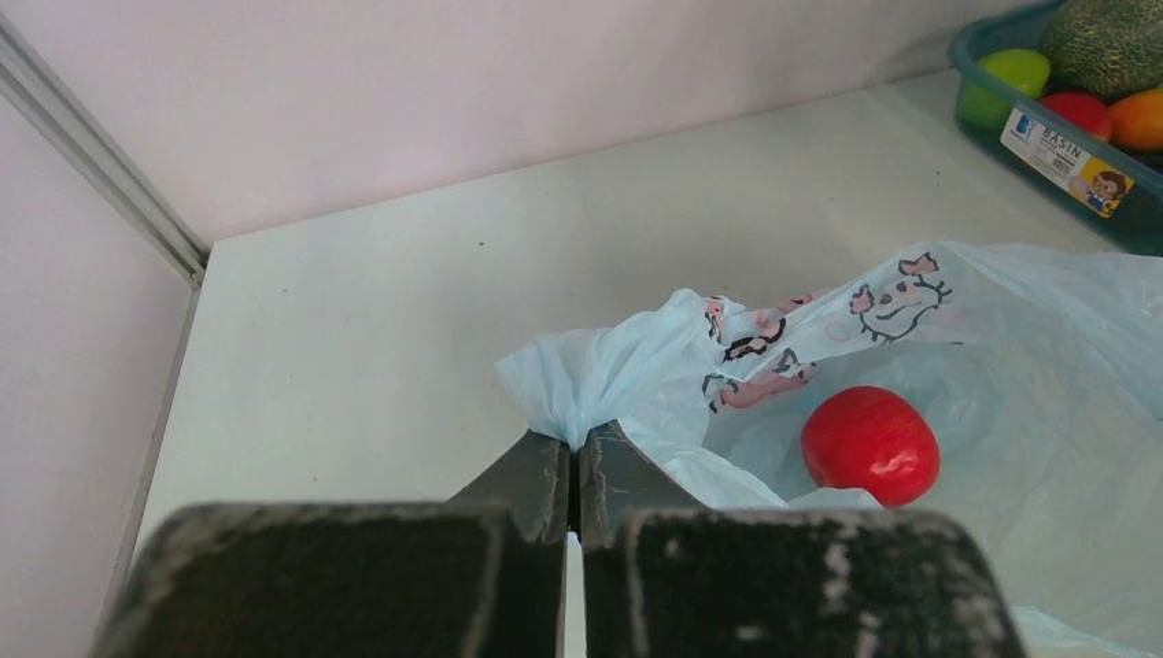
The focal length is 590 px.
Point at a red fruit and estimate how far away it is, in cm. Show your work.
Location: (866, 439)
Opposite edges: (859, 487), (889, 391)
Size in the image = √((889 - 859)² + (487 - 391)²) = 101 px
Real size ≈ 6.4 cm
Depth = focal length × real size / size in the image = 590 × 6.4 / 101 = 37.4 cm
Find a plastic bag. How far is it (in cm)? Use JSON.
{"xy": [1007, 335], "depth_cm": 31.6}
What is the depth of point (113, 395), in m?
0.54
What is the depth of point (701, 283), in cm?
55.4
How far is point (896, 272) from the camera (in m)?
0.30
